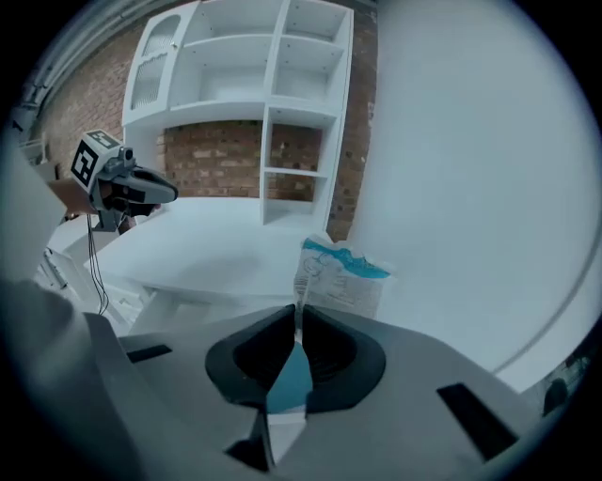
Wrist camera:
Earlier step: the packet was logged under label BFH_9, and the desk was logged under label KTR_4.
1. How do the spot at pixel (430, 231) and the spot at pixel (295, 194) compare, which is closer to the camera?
the spot at pixel (430, 231)
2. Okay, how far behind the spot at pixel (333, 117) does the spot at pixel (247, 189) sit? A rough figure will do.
362 millimeters
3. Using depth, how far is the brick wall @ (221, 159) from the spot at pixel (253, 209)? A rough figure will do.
372 millimeters
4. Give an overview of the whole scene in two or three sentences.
A wide-angle view looks past a gripper towards a white desk with a hutch of mostly empty shelves, set against a brick wall. The gripper's dark fingertips are at a pale packet with blue markings. A large plain white surface fills the right side, and a device with a square black-and-white marker is on the left.
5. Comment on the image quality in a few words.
Slightly soft, with a cool tint and dark fisheye corners.
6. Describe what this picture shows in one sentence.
A gripper holds a clear plastic packet with blue markings in front of a white desk with shelves, while another device with a black-and-white marker is visible on the left.
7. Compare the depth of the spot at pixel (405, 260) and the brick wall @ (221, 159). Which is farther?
the brick wall @ (221, 159)
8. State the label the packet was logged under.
The packet was logged under label BFH_9.
